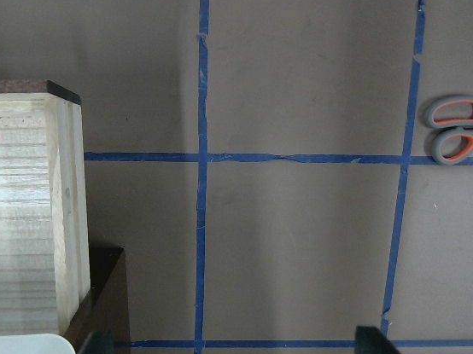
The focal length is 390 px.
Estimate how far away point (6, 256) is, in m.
0.348
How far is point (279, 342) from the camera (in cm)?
51.0
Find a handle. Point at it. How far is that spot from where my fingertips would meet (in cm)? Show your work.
Where the fingertips would meet: pixel (231, 340), depth ≈ 16.0 cm
Handle: pixel (457, 132), depth ≈ 45.5 cm
Forward = object depth − fingertip depth = 45.5 − 16.0 = 29.5 cm
Right of the fingertips ≈ 28.1 cm
Down from the fingertips ≈ -12.9 cm
Distance = √(forward² + right² + down²) = √(29.5² + 28.1² + (-12.9)²) = 42.7 cm
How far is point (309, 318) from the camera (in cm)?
50.4
